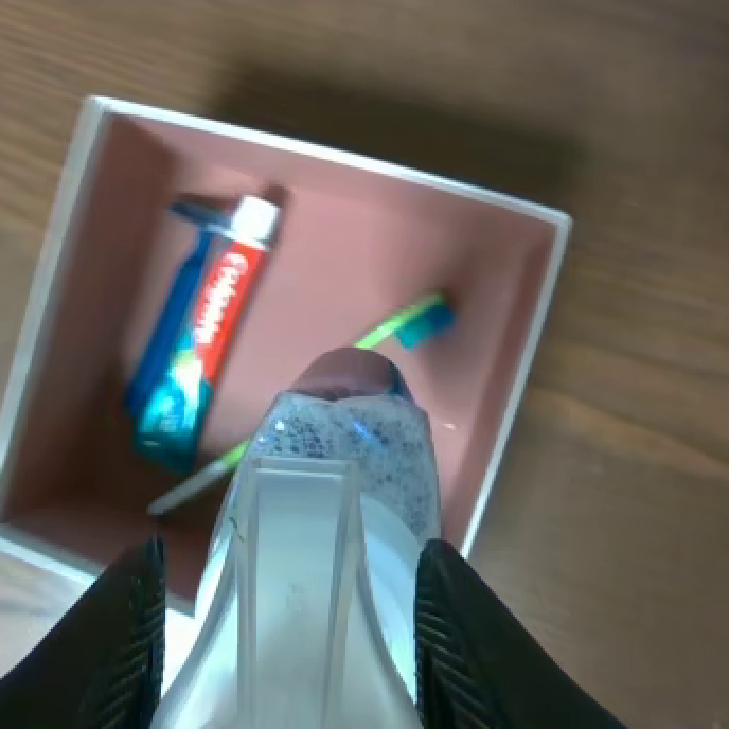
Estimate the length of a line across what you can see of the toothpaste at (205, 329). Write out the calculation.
Physical size ~ 14.2 cm
Edge pixels: (159, 460), (252, 199)
Apparent size = sqrt((252 - 159)**2 + (460 - 199)**2) = 277 px
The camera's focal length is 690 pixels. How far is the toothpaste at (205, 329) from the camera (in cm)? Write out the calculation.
Distance = focal length * physical size / apparent size = 690 * 14.2 / 277 = 35.4 cm
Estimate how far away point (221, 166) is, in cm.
35.3
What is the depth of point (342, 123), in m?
0.348
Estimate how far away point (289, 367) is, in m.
0.351
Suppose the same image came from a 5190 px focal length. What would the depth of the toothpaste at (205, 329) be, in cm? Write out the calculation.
Distance = focal length * physical size / apparent size = 5190 * 14.2 / 277 = 266.1 cm
